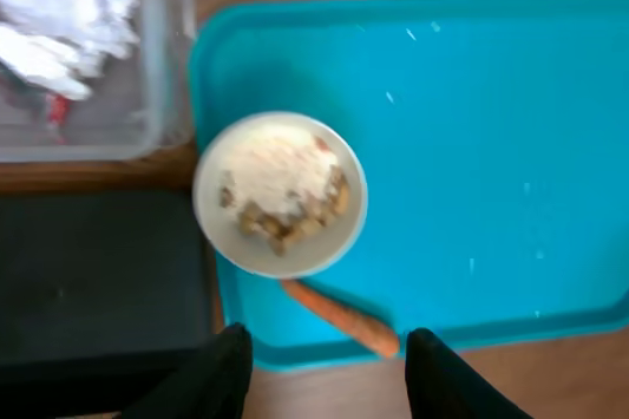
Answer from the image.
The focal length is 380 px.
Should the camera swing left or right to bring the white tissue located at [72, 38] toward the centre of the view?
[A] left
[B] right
[A] left
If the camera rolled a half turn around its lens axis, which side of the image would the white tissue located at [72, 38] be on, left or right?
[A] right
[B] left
[A] right
